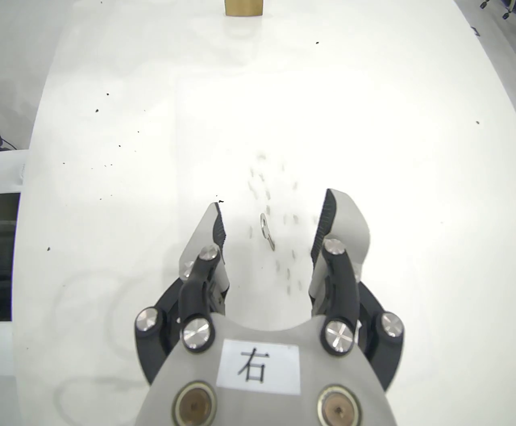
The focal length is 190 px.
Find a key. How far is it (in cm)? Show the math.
Position in the image: (267, 231)
Edge pixels: (260, 214), (272, 250)
Size in the image = √((272 - 260)² + (250 - 214)²) = 38 px
Real size ≈ 3.1 cm
Depth = focal length · real size / size in the image = 190 · 3.1 / 38 = 15.5 cm
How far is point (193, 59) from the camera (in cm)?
20.1
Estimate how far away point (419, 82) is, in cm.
21.0
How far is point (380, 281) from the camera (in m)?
0.16
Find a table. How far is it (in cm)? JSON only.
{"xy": [363, 121], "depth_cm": 19.2}
